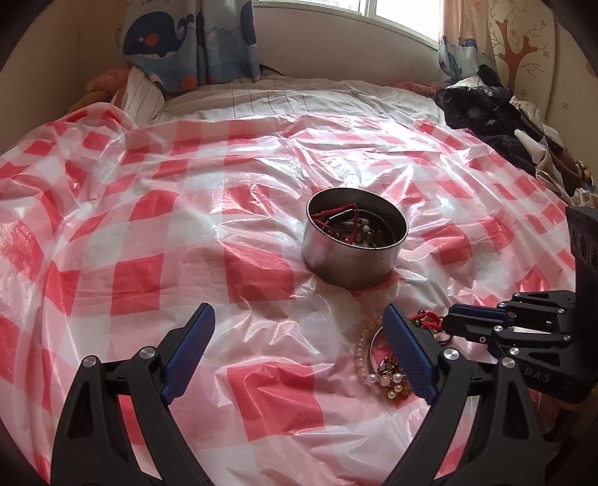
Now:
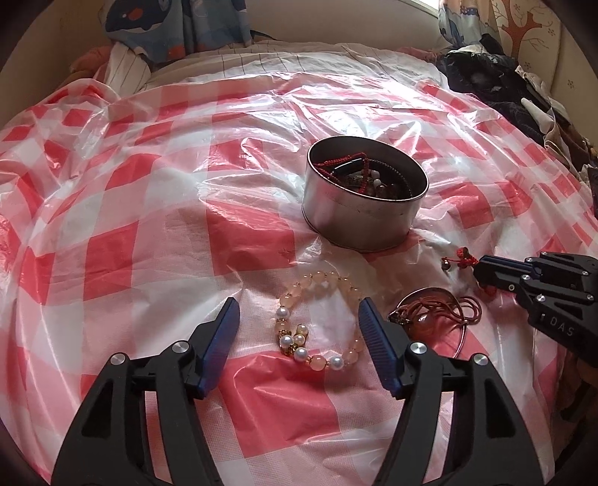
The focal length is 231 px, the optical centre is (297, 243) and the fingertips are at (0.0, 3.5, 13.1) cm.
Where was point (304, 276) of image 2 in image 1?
[301, 306]
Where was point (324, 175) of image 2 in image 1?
[319, 226]
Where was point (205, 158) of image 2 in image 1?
[219, 201]
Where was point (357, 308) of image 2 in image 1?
[342, 332]
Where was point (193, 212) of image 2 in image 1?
[212, 251]
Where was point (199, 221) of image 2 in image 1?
[217, 259]
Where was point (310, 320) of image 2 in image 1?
[304, 341]
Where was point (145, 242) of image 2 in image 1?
[170, 272]
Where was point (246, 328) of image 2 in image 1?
[254, 344]
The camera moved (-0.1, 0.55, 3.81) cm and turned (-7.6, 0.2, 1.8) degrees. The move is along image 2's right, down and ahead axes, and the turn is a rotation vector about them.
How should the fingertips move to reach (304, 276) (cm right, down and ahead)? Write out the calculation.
Same point in image 1: (301, 306)
Lens distortion: small
With the camera's turn undone = (301, 306) rotated by (7.6, -0.2, -1.8) degrees = (302, 274)
Parallax in x = 302 - 304 = -2 px, too small to triangulate
Depth ≈ 14.0 cm
Right of the camera = (x - centre x) * depth / focal length = (304 - 297) * 14.0 / 231 = 0.4 cm
Down from the camera = (y - centre y) * depth / focal length = (276 - 243) * 14.0 / 231 = 2.0 cm
Offset = (right, down, depth) - fingertips = (0.4, 2.0, 14.0) - (0.0, 3.5, 13.1) = (0.4, -1.5, 0.9) cm
If I closed now, would that point be between the fingertips? maybe
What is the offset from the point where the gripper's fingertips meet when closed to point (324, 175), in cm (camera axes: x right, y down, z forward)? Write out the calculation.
Same point in image 1: (319, 226)
Lens distortion: too large to triangulate
Depth ≈ 16.1 cm
Right of the camera ≈ 2.0 cm
Down from the camera ≈ -5.0 cm
Offset = (right, down, depth) - fingertips = (2.0, -5.0, 16.1) - (0.0, 3.5, 13.1) = (2.0, -8.5, 3.0) cm
If I closed now, would that point be between the fingertips? no
